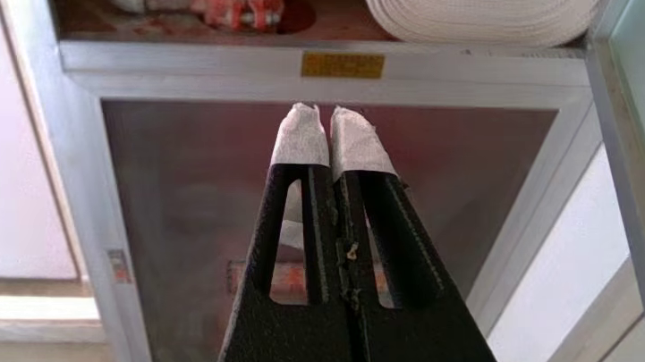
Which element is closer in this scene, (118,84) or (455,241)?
(118,84)

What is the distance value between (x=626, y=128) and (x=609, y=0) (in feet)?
0.549

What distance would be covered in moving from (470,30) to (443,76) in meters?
0.059

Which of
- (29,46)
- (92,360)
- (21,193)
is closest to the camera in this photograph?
(29,46)

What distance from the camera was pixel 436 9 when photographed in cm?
64.6

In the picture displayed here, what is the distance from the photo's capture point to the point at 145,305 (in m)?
0.993

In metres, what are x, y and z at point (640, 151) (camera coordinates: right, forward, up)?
(0.272, 0.520, 0.026)

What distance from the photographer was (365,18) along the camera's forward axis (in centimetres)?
70.4

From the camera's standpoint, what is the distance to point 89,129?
0.696 m

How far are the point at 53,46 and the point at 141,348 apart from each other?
66.9 cm

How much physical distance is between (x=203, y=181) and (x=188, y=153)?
55 millimetres

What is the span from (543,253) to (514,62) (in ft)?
1.268

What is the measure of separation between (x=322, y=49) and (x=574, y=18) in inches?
11.11

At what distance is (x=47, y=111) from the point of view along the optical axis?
671 mm

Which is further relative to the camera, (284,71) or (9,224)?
(9,224)

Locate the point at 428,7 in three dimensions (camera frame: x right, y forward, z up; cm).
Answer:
(11.5, 64.4, 19.3)

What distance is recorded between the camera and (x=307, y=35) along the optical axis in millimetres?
675

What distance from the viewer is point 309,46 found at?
639 millimetres

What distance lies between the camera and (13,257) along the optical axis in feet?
3.996

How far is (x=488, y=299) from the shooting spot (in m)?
1.042

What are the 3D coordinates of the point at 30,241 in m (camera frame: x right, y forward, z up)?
(-0.617, 1.182, -0.129)

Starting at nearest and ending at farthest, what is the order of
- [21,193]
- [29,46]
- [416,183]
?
1. [29,46]
2. [416,183]
3. [21,193]

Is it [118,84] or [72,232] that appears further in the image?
[72,232]
